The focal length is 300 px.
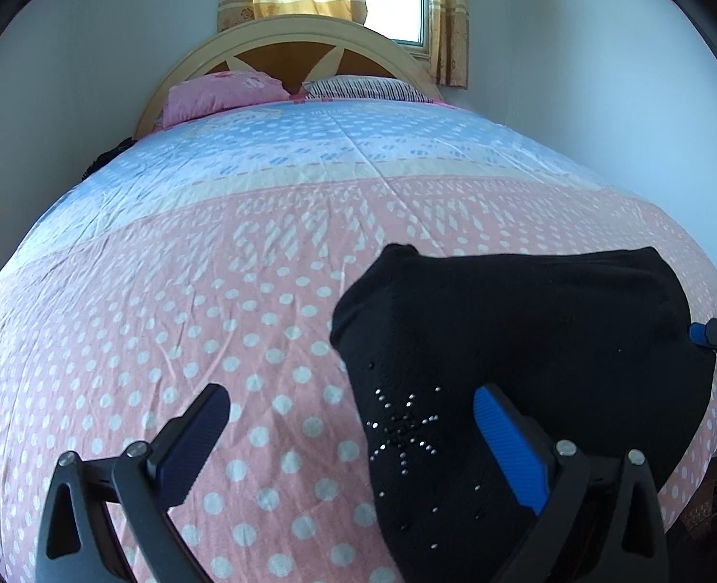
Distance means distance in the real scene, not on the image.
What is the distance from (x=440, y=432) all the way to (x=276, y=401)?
0.078 m

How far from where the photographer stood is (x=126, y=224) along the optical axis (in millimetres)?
276

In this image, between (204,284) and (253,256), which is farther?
(253,256)

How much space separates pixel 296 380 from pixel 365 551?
3.46 inches

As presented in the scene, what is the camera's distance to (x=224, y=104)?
3.193ft

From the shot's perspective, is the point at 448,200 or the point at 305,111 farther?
the point at 305,111

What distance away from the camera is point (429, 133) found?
571 millimetres

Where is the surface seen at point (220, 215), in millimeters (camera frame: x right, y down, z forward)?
(-140, -79, 271)

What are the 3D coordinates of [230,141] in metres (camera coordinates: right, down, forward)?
(-0.274, -0.328, 0.538)

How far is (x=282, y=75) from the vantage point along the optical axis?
1.271 meters

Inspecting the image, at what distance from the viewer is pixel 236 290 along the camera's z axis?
191 millimetres

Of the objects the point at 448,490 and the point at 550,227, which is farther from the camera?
the point at 550,227

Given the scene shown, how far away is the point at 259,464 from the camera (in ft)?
0.348

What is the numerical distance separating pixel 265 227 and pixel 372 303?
0.533 feet

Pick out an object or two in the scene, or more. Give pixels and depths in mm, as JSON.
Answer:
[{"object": "black pants", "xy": [527, 340], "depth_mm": 111}, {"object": "pink dotted bed cover", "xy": [190, 311], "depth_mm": 174}]

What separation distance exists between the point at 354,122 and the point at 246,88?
2.426 feet

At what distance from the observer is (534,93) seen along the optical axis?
54.74 inches

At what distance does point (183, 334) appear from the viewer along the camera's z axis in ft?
0.521
